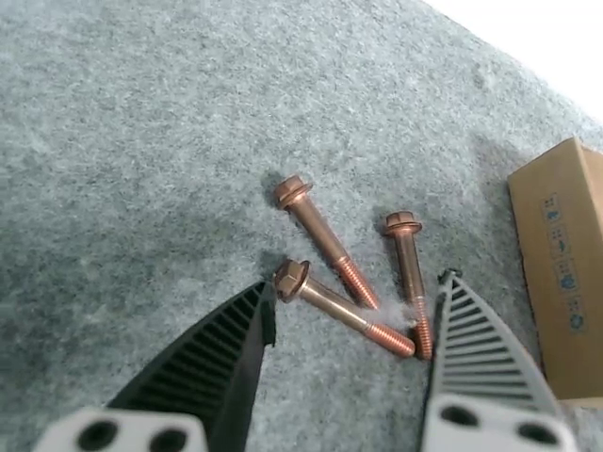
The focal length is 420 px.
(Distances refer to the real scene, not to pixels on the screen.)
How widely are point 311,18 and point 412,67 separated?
3.58 inches

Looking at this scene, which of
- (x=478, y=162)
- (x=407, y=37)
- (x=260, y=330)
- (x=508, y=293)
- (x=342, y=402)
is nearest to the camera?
(x=260, y=330)

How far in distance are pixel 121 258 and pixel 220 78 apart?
4.98 inches

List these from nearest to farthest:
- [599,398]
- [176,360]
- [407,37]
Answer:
[176,360]
[599,398]
[407,37]

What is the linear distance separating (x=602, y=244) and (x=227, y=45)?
251 mm

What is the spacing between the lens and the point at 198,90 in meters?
0.24

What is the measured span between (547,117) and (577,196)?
181mm

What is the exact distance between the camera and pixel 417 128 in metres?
0.31

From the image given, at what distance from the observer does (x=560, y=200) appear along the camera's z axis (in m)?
0.28

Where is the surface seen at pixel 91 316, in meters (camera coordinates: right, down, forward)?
(-0.079, 0.034, 0.160)

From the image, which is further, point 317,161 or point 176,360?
point 317,161

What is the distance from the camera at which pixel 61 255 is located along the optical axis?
6.52 inches

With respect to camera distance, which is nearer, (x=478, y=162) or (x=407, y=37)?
(x=478, y=162)

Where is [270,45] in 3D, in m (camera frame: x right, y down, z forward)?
(-0.020, -0.120, 0.283)

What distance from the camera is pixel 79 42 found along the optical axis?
0.714 ft

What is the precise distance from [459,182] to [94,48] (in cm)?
24.1

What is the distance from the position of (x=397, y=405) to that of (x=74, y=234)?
6.28 inches

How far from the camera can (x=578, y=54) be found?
1.375 ft

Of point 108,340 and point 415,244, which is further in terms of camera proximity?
point 415,244

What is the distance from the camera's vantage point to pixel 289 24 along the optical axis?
0.994ft

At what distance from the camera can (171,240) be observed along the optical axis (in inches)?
7.39

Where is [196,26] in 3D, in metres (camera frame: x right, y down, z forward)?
(-0.064, -0.122, 0.261)

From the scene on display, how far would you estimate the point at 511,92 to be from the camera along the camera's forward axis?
0.40 meters
